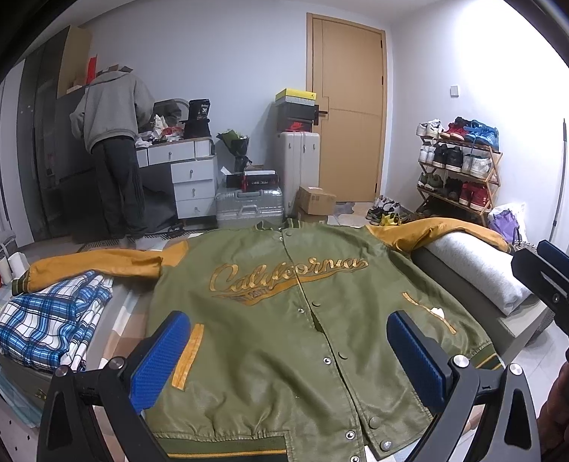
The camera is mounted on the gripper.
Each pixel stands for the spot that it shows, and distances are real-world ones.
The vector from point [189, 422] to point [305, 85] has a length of 2196 mm.
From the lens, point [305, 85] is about 1770 mm away.
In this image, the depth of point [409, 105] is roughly 1706 mm.
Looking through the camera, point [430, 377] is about 58 mm away.
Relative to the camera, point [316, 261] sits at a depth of 428 mm.
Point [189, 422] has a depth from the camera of 140 mm.
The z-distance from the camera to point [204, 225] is 1751 mm.
